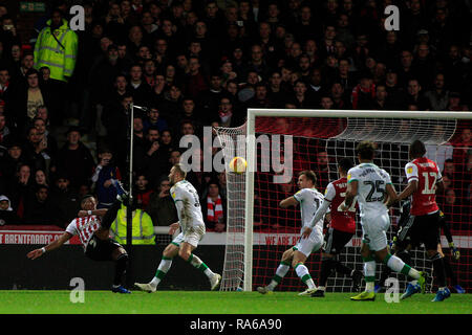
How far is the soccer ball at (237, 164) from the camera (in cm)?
1215.6
